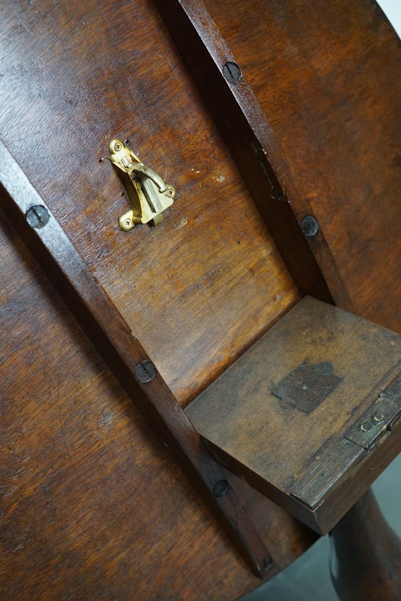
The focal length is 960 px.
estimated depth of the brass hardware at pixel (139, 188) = 28in.
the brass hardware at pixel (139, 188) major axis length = 3in.
